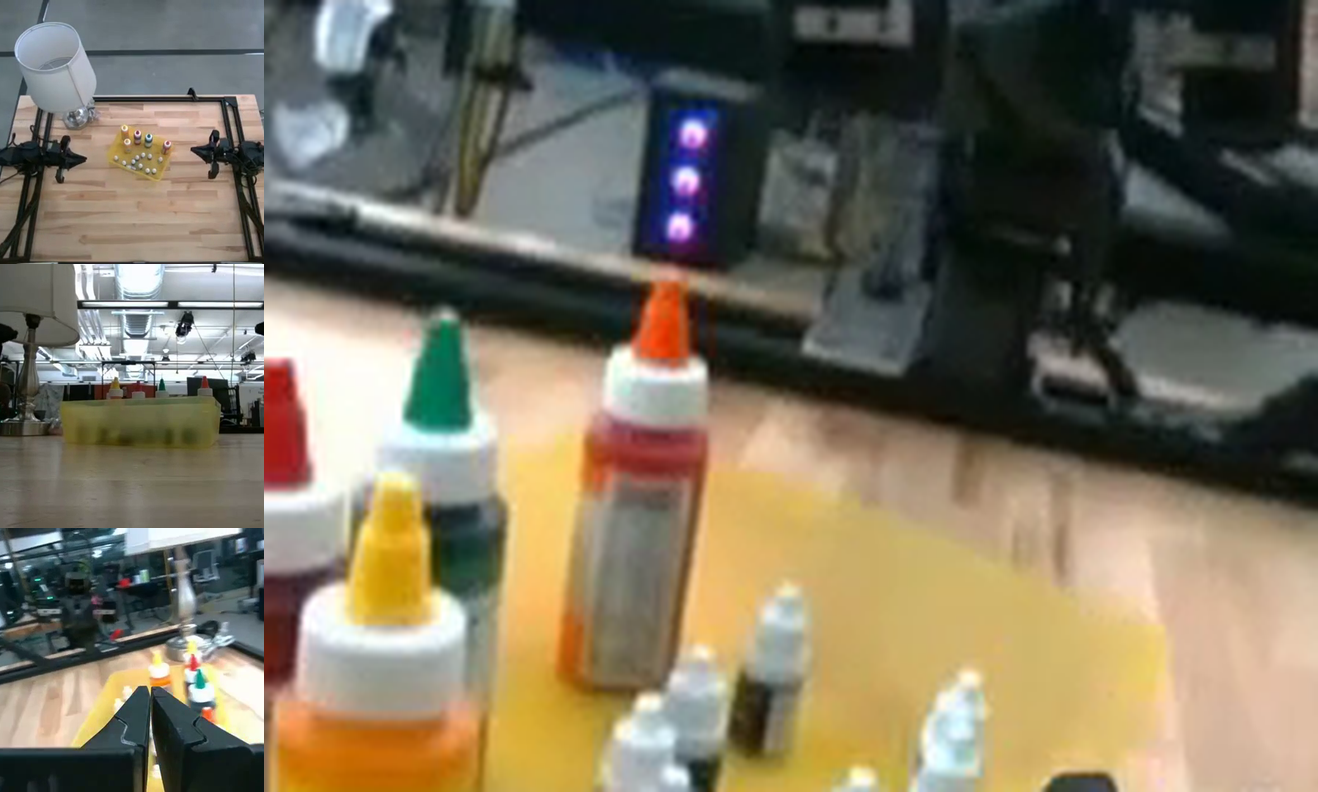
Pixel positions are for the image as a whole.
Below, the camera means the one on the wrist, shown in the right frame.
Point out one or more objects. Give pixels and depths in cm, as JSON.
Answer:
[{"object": "bottles", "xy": [372, 784], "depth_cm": 28.4}]

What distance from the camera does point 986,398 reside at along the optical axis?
74.3 centimetres

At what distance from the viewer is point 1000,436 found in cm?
73.5

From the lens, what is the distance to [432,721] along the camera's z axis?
0.942 feet

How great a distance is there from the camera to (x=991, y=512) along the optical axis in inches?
25.28

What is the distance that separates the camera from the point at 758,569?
18.61 inches

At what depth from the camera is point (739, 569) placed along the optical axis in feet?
1.562

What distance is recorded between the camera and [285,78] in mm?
3633

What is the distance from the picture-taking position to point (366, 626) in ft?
0.932
